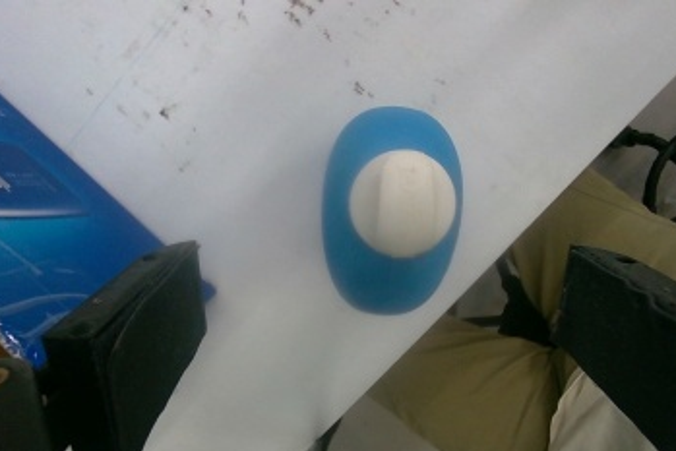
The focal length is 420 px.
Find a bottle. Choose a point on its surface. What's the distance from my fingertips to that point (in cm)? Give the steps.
Where the fingertips would meet: pixel (373, 260), depth ≈ 11.4 cm
Bottle: pixel (392, 210), depth ≈ 12.3 cm
Ahead = object depth - fingertip depth = 12.3 - 11.4 = 0.9 cm
Right of the fingertips ≈ 0.6 cm
Down from the fingertips ≈ -1.4 cm
Total distance = √(ahead² + right² + down²) = √(0.9² + 0.6² + (-1.4)²) = 1.8 cm
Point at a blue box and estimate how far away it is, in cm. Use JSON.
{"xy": [8, 223], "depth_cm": 20.6}
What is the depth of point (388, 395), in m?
0.483
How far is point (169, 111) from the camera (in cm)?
31.0
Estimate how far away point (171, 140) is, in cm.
31.2
